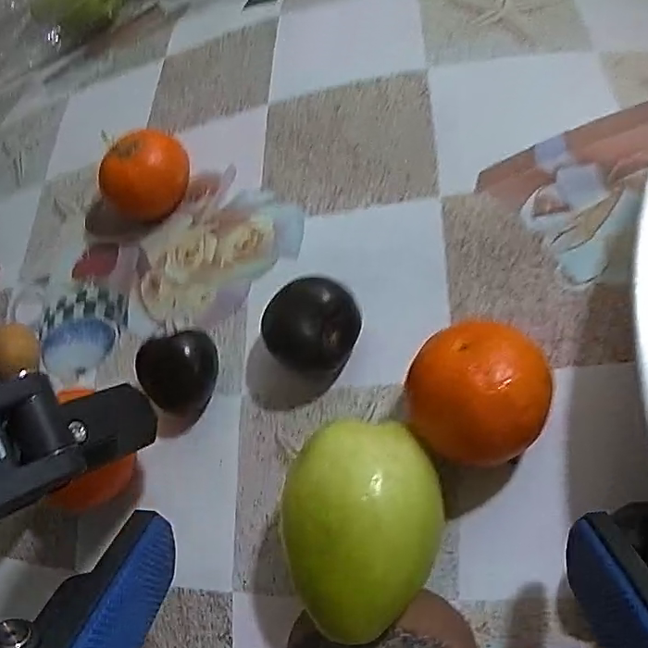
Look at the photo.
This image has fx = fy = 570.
### Quick check: width of the green fruit @ <360, 500>? I need it in centimetres.
3.7cm.

### What's the distance to the green fruit @ <360, 500> from the camera position? I need it in centimetres.
12.1cm.

